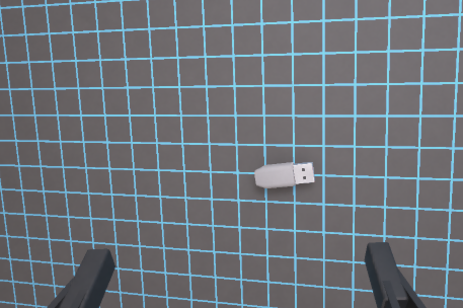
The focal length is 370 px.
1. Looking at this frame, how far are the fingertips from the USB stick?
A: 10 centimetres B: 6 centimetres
A
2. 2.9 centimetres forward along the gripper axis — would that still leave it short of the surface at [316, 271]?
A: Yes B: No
A
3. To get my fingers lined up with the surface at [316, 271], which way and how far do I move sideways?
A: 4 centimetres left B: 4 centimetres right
B
